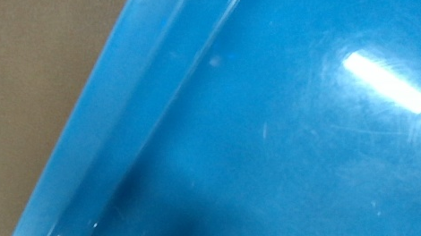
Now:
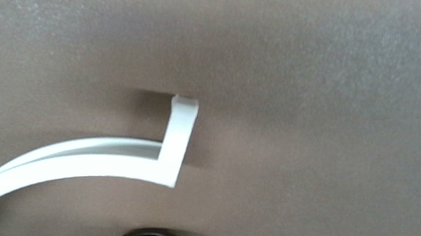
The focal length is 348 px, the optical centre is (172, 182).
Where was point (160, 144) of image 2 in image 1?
out of view
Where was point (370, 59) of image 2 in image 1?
out of view
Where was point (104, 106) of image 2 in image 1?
out of view
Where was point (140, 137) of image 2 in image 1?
out of view
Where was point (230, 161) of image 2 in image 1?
out of view
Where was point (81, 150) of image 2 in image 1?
out of view
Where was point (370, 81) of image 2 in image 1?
out of view
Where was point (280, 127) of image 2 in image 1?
out of view
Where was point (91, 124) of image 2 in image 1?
out of view
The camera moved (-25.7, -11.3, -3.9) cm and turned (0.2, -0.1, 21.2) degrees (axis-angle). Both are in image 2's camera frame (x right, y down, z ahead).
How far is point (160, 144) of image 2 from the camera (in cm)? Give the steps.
Same point in image 1: out of view, so can't triangulate
Estimated depth ≈ 12.7 cm
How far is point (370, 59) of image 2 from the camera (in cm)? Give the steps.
Same point in image 1: out of view, so can't triangulate
Estimated depth ≈ 11.7 cm
